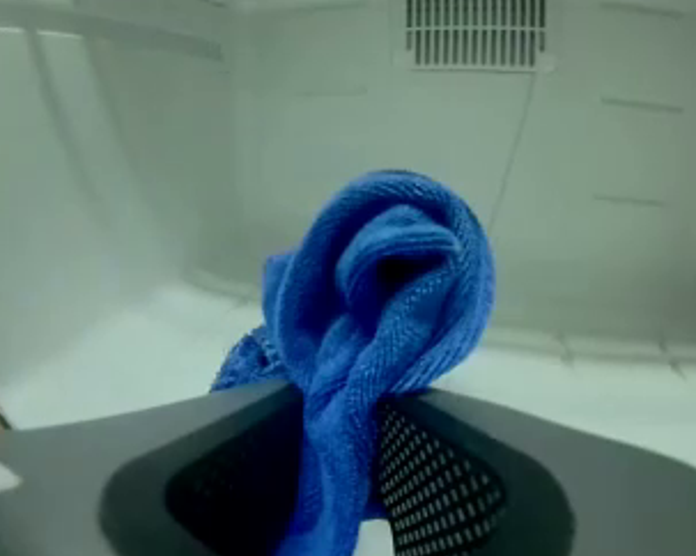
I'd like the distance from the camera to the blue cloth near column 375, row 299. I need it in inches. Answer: 3.9 in
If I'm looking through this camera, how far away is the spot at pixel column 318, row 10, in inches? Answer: 7.8 in
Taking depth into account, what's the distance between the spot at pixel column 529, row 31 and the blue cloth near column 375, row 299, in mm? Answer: 198 mm
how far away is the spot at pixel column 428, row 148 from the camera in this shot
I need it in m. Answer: 0.214 m
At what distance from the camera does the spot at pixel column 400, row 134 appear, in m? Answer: 0.217 m
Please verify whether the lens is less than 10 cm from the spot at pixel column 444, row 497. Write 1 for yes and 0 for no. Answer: 1
